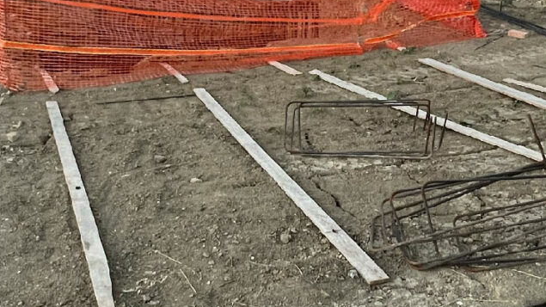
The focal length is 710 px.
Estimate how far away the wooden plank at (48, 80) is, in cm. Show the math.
Edge pixels: (41, 70), (56, 93)
Real size ≈ 32.4 cm
Size in pixels = √((56 − 41)² + (93 − 70)²) = 27 px
Depth = focal length × real size ÷ size in pixels = 710 × 32.4 ÷ 27 = 852.0 cm
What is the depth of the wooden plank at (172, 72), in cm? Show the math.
Edge pixels: (162, 63), (187, 83)
Real size ≈ 41.3 cm
Size in pixels = √((187 − 162)² + (83 − 63)²) = 32 px
Depth = focal length × real size ÷ size in pixels = 710 × 41.3 ÷ 32 = 916.3 cm
